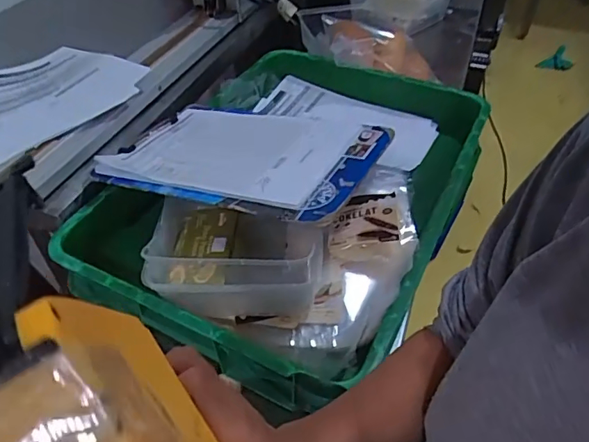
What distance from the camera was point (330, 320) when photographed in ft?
1.930

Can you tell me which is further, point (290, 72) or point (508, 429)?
point (290, 72)

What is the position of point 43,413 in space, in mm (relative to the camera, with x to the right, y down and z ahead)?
(-54, 41, 105)

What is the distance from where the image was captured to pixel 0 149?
695mm

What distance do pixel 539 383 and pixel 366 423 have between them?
139 millimetres

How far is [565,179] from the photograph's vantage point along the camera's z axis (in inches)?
10.95

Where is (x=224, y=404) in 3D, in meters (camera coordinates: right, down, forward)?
(-0.037, 0.095, 0.259)

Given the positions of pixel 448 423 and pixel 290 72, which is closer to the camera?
pixel 448 423

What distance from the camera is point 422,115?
0.869m

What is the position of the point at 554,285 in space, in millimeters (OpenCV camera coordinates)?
(132, 32, 257)

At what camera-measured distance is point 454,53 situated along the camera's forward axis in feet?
4.908

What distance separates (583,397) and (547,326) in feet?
0.125

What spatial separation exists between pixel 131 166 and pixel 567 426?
0.546 m

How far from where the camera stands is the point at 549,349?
0.253 meters

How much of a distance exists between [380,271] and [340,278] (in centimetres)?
5.3

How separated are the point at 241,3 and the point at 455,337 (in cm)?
78.1

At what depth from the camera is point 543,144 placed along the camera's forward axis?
2.571 m

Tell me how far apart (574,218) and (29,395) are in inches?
10.41

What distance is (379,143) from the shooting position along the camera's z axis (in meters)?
0.635

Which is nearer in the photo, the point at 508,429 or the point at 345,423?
the point at 508,429

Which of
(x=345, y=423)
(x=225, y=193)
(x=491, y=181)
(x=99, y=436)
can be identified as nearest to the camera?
(x=99, y=436)

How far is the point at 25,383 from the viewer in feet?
0.350

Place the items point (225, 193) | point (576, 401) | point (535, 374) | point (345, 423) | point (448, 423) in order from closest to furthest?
point (576, 401) → point (535, 374) → point (448, 423) → point (345, 423) → point (225, 193)
